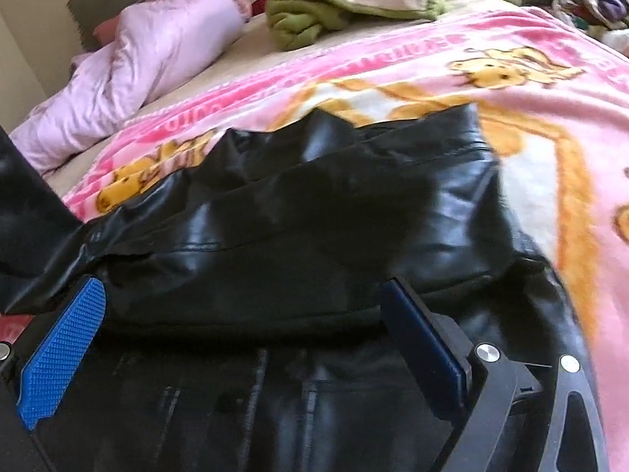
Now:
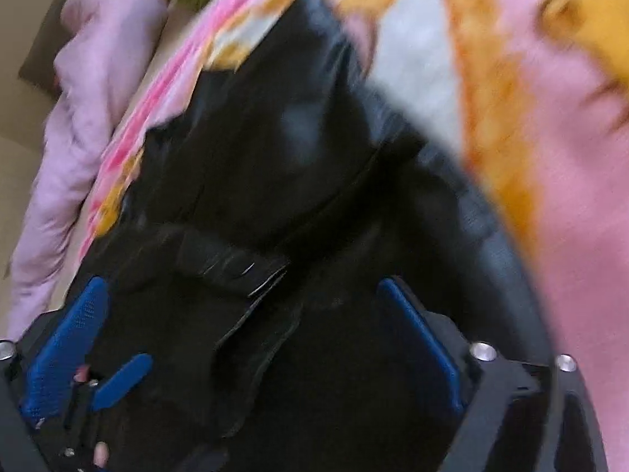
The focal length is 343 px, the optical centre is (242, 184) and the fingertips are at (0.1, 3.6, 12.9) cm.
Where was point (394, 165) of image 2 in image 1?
[521, 274]
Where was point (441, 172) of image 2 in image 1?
[558, 288]
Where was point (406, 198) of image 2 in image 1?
[525, 301]
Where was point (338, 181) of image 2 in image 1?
[475, 269]
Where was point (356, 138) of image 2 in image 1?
[500, 242]
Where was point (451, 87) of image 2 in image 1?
[553, 235]
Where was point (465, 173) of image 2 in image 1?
[567, 293]
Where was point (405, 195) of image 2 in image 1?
[524, 298]
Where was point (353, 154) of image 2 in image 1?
[495, 253]
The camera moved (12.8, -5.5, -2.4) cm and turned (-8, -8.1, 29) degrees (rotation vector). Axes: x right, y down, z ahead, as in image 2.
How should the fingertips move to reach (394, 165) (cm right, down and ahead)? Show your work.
In image 1: (521, 274)
Lens distortion: too large to triangulate
Depth by eye ≈ 16.3 cm
Right of the camera ≈ 7.8 cm
Down from the camera ≈ -0.9 cm
Offset = (right, down, depth) − fingertips = (7.8, -0.9, 16.3) − (0.1, 3.6, 12.9) = (7.7, -4.5, 3.4) cm
Between the fingers? no
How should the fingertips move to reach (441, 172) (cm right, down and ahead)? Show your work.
In image 1: (558, 288)
Lens distortion: too large to triangulate
Depth by eye ≈ 13.3 cm
Right of the camera ≈ 8.8 cm
Down from the camera ≈ -0.5 cm
Offset = (right, down, depth) − fingertips = (8.8, -0.5, 13.3) − (0.1, 3.6, 12.9) = (8.7, -4.1, 0.4) cm
Between the fingers? no
